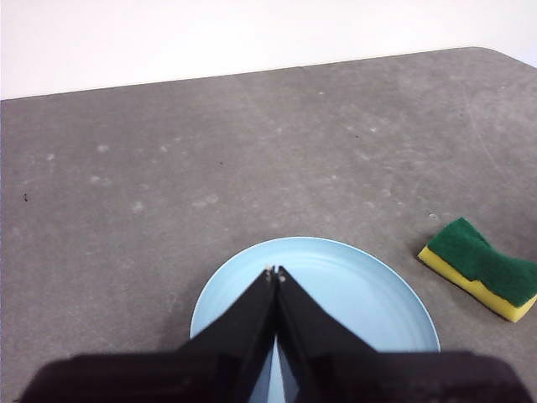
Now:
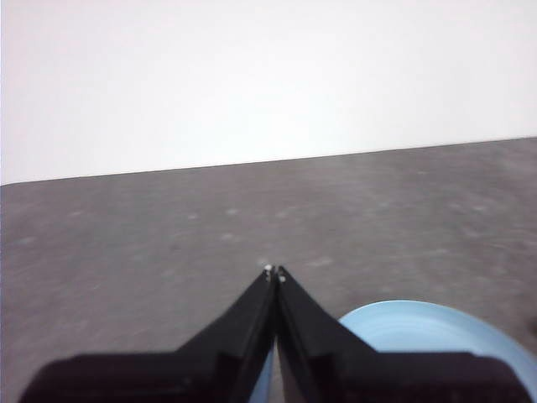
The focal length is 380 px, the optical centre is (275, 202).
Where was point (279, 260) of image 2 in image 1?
[159, 202]
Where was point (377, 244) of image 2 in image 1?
[269, 176]
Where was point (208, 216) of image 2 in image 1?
[73, 154]
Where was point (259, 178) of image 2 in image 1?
[140, 104]
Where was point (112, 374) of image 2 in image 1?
on the gripper
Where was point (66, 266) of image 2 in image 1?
out of view
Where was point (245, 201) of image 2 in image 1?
[121, 134]
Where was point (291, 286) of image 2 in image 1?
on the gripper
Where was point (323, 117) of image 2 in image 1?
[211, 29]
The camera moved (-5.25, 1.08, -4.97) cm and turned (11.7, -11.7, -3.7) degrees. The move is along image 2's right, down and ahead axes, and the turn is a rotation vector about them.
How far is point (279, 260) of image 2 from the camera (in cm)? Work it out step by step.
In image 1: (159, 202)
Lens distortion: small
With the camera's turn undone = (159, 202) rotated by (-11.7, 11.7, 3.7) degrees = (236, 274)
Disparity in x = 236 - 279 = -43 px
Pixels from centre = 236 - 275 = -39 px
Depth = (focal length × move right - pixels from centre × move ahead) / disparity = (380 × (-5.25) - (-39) × (-4.97)) / (-43) = (-1995 - 193.83) / (-43) = -2188.83 / (-43) = 50.9 cm
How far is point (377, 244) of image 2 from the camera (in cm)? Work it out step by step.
In image 1: (269, 176)
Lens distortion: small
With the camera's turn undone = (269, 176) rotated by (-11.7, 11.7, 3.7) degrees = (347, 257)
Disparity in x = 347 - 377 = -30 px
Pixels from centre = 347 - 275 = 72 px
Depth = (focal length × move right - pixels from centre × move ahead) / disparity = (380 × (-5.25) - 72 × (-4.97)) / (-30) = (-1995 - (-357.84)) / (-30) = -1637.16 / (-30) = 54.6 cm
